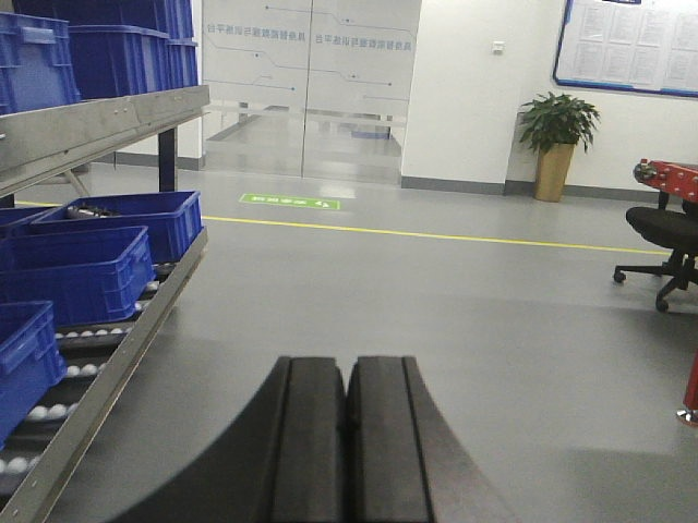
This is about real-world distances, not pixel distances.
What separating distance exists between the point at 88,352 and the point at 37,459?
422 millimetres

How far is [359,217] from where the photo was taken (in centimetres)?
378.8

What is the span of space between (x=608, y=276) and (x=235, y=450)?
3326mm

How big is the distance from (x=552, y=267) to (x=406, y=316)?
1.231 metres

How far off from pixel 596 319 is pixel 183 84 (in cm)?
202.0

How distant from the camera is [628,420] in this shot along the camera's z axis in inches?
68.65

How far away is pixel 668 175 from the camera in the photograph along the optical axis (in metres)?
1.978

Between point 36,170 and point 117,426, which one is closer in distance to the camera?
point 36,170

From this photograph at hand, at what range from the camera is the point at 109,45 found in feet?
3.869

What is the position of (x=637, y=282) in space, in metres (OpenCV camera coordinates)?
(1.633, 0.242, 2.982)

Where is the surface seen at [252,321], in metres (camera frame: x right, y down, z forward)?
(-0.357, 0.337, 2.161)

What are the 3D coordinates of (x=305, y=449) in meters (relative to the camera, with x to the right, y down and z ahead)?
(-0.006, 0.034, 0.086)

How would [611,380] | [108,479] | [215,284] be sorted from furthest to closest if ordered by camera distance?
[215,284] → [611,380] → [108,479]

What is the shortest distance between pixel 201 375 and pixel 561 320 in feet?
5.209

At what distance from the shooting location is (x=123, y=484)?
1.312 metres

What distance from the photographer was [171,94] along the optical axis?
1512mm

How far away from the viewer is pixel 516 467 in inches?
58.66

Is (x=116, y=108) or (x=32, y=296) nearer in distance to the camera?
(x=116, y=108)

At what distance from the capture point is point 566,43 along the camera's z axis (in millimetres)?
4762

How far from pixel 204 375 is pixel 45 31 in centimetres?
118.3

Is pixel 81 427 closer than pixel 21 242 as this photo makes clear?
Yes

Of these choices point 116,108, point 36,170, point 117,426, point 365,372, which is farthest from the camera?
point 117,426

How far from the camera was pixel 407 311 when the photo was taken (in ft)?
7.838
